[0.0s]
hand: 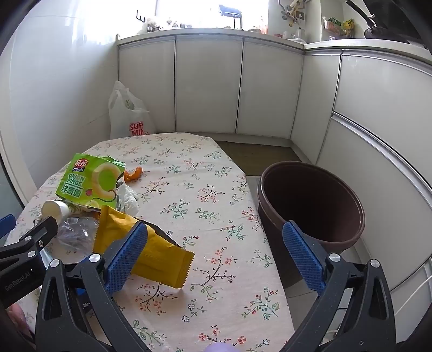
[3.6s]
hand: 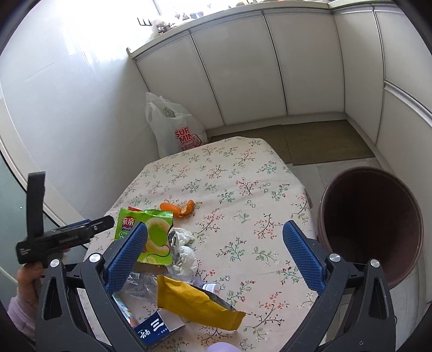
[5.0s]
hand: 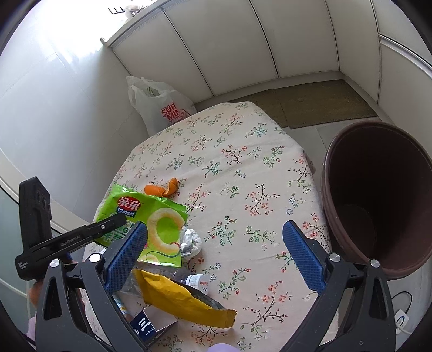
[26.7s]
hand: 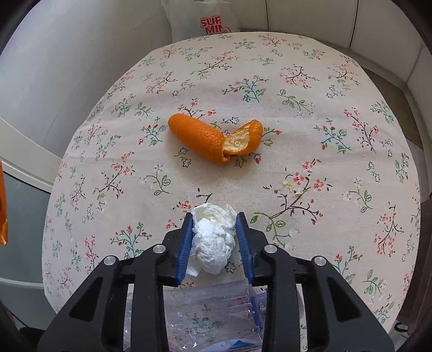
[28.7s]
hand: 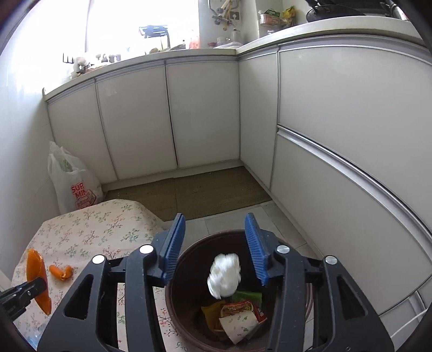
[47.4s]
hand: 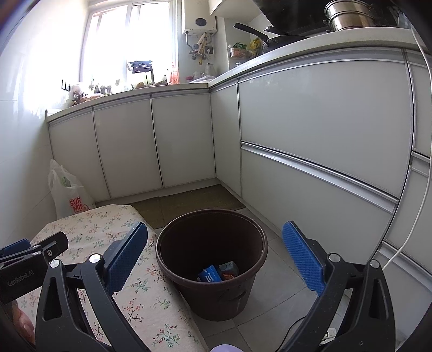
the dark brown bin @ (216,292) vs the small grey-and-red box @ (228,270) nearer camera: the dark brown bin
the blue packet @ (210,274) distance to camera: 16.5 inches
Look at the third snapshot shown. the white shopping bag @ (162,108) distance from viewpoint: 31.4 inches
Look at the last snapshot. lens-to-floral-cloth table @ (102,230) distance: 17.1 inches
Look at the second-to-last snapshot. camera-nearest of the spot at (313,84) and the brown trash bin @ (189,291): the brown trash bin @ (189,291)
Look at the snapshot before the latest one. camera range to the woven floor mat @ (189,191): 37.6 inches
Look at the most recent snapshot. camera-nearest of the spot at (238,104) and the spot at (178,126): the spot at (238,104)
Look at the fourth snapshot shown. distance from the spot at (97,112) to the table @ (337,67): 17.2 inches
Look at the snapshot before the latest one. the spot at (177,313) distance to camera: 7.9 inches
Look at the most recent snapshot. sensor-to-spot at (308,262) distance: 2.7 inches
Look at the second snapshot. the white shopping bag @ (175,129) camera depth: 35.0 inches
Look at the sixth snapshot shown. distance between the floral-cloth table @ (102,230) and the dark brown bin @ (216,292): 16.4 inches
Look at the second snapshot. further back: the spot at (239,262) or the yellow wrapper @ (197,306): the spot at (239,262)
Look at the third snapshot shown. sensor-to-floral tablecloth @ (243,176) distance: 11.4 inches
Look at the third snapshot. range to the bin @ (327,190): 7.0 inches
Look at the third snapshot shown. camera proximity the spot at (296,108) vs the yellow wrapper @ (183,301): the yellow wrapper @ (183,301)
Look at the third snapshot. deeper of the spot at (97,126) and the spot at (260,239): the spot at (97,126)
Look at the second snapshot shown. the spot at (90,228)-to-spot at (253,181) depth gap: 9.0 inches
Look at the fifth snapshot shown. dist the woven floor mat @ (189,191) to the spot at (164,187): 6.8 inches
